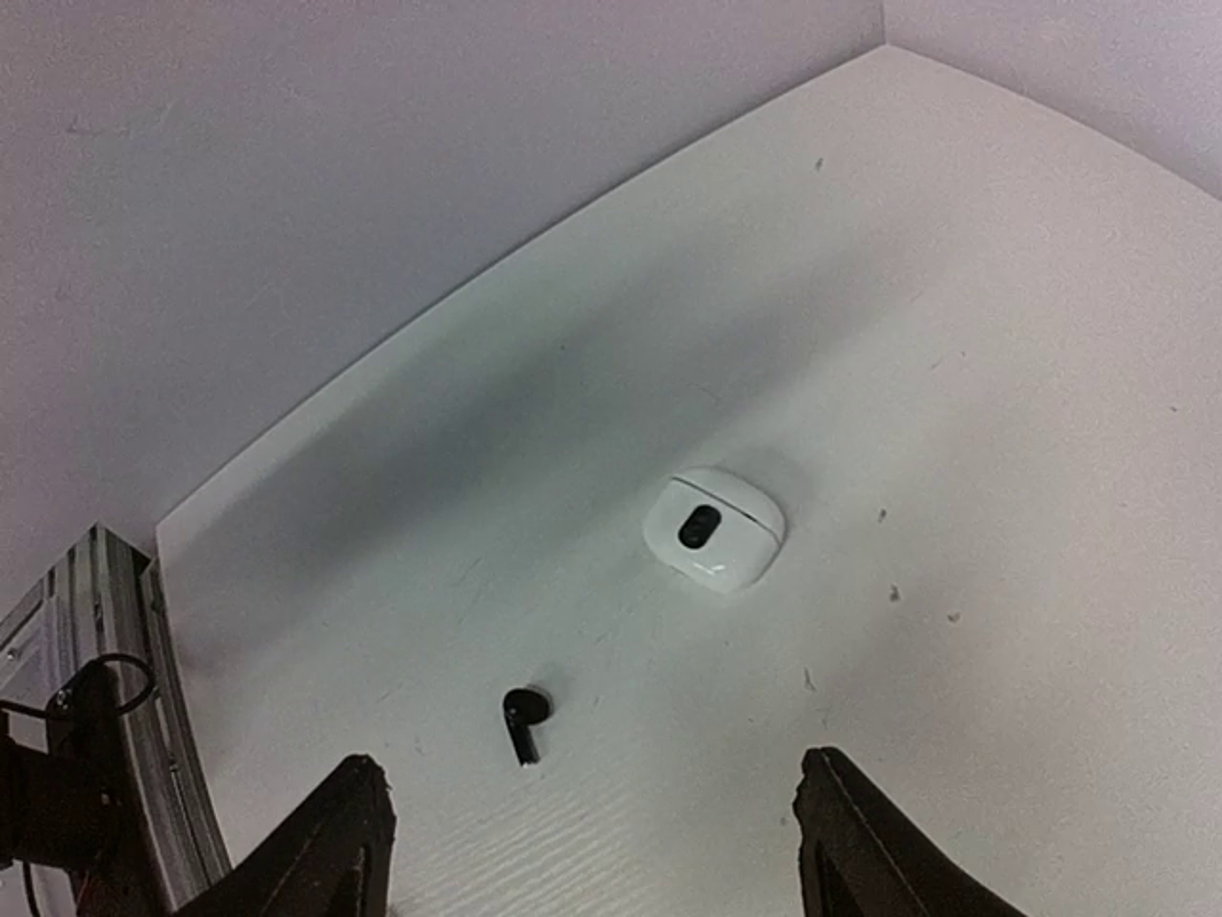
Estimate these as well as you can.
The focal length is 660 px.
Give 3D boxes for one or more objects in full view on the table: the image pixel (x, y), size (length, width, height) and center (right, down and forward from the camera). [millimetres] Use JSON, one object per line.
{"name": "white earbud case", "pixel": [711, 526], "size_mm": [50, 42, 24], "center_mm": [43, 31, 261]}

